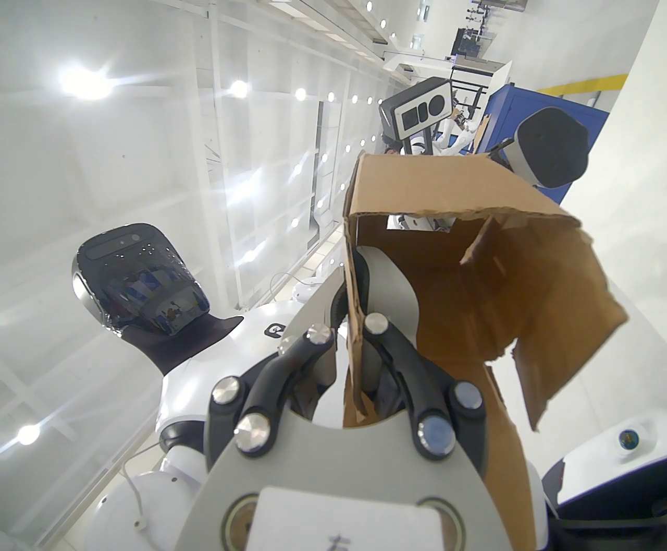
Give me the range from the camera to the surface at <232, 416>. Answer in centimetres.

6.5 cm

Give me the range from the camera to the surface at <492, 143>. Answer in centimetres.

113.5 cm

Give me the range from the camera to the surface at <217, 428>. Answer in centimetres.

6.3 cm

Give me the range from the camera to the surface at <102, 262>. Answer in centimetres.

37.2 cm

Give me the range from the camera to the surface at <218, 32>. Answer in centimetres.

335.8 cm

